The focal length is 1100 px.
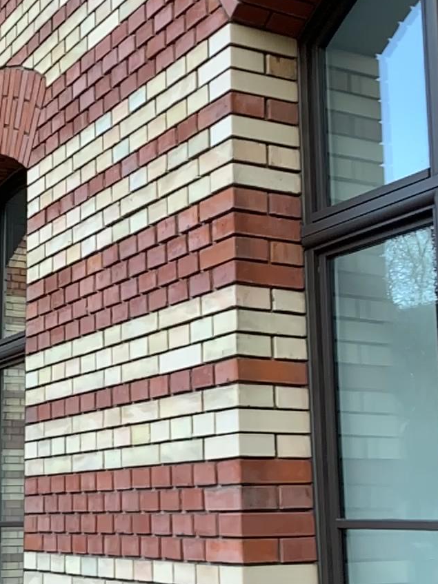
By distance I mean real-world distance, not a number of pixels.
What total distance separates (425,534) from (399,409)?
375 millimetres

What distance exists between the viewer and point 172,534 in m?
3.24

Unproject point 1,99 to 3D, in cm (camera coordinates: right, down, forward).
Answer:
(-99, -87, 492)

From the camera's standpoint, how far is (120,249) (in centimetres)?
368

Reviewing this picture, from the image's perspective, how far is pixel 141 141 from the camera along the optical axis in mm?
3615

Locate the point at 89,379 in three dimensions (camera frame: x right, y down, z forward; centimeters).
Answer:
(-45, 30, 379)

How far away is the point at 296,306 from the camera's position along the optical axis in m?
3.03

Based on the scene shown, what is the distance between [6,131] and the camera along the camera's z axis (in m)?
4.84

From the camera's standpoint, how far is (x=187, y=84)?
3374 millimetres

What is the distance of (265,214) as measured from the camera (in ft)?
10.2

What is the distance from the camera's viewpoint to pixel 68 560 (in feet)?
12.6

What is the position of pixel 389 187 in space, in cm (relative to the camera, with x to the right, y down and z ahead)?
(47, -29, 305)

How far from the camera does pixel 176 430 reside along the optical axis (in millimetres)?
3256
